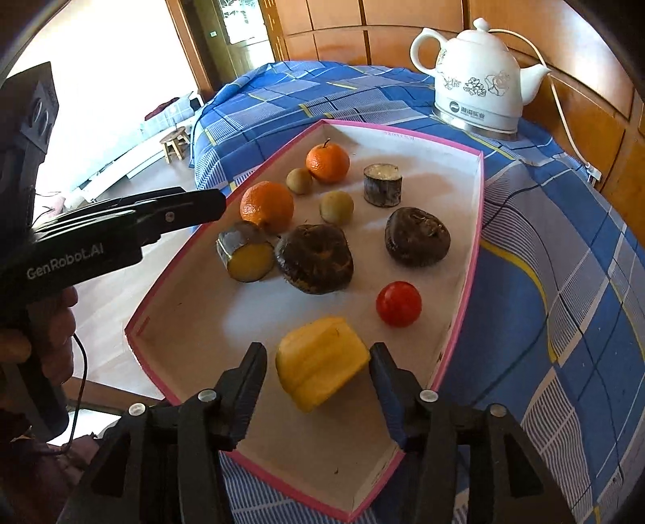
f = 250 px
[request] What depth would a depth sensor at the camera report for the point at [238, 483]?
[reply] Its depth is about 4.0 in.
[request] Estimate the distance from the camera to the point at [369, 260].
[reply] The point at [369, 260] sits about 6.7 in away.
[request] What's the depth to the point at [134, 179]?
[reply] Maybe 67.2 in.
